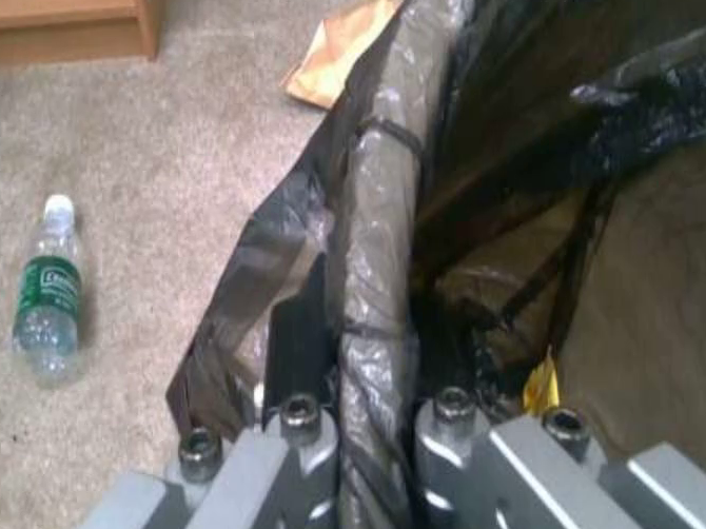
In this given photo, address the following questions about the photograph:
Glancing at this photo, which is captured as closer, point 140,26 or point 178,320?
point 178,320

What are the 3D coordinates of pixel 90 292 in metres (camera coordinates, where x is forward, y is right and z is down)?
(0.544, -0.285, 0.023)

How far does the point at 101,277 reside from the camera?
0.553m

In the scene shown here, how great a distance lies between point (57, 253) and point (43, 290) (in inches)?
2.11

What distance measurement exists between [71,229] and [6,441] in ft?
0.609

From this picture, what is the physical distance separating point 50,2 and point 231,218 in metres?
0.409

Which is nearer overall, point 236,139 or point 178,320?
point 178,320

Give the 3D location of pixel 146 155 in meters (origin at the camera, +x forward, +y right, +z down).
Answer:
(0.657, -0.267, -0.107)

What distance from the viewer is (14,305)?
1.724 feet

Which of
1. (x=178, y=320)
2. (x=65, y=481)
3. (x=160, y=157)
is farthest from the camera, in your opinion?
(x=160, y=157)

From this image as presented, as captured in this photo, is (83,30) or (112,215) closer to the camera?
(112,215)

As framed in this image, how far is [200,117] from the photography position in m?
0.701

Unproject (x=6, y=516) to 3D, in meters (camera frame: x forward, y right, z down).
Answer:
(0.416, -0.294, 0.161)

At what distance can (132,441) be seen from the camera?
46.1 centimetres

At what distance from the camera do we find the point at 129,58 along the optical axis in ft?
2.501

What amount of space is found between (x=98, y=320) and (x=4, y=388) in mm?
98

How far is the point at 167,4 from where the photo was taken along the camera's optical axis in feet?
2.762

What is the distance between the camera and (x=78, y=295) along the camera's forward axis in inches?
19.88

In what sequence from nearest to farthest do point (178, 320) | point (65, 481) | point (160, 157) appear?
point (65, 481) → point (178, 320) → point (160, 157)

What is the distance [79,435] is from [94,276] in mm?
148

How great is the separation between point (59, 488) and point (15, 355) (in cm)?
13.3

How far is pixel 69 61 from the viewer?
750mm

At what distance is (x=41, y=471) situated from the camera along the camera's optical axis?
17.26 inches
